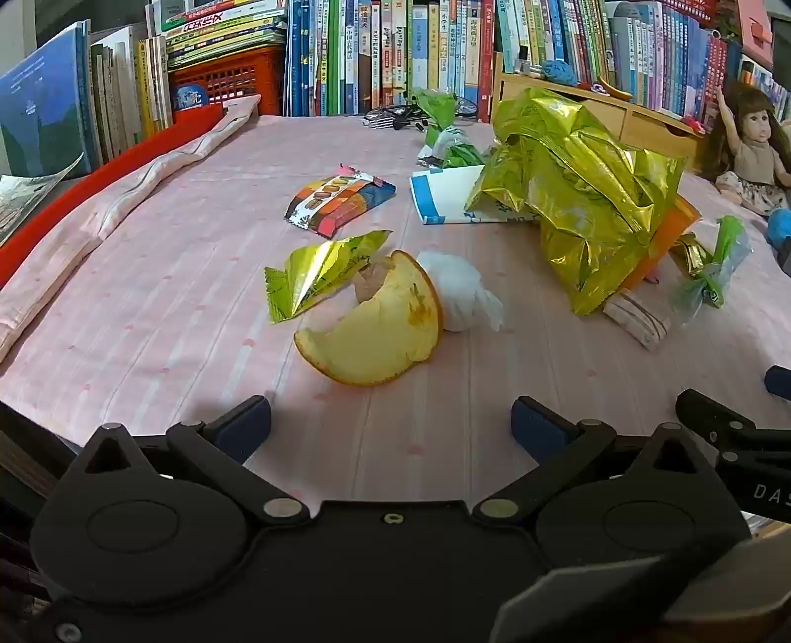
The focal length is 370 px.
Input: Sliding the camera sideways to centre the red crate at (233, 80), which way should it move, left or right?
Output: Left
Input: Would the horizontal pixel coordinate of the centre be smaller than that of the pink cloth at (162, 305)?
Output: No
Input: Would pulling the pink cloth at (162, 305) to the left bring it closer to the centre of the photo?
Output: No
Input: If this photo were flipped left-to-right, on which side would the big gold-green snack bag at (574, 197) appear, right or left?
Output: Left
